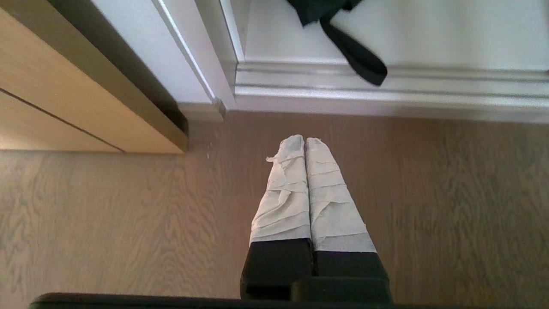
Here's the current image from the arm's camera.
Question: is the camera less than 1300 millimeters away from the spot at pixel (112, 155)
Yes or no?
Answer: Yes.

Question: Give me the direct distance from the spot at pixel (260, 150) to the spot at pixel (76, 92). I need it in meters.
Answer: 0.388 meters.

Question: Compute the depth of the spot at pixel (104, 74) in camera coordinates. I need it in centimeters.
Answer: 36.2 centimeters.

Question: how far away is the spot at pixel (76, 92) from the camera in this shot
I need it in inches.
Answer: 14.9 inches.

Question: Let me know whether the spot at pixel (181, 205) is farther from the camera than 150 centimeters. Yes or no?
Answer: No.

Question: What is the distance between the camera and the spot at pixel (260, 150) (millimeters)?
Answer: 675 millimeters.

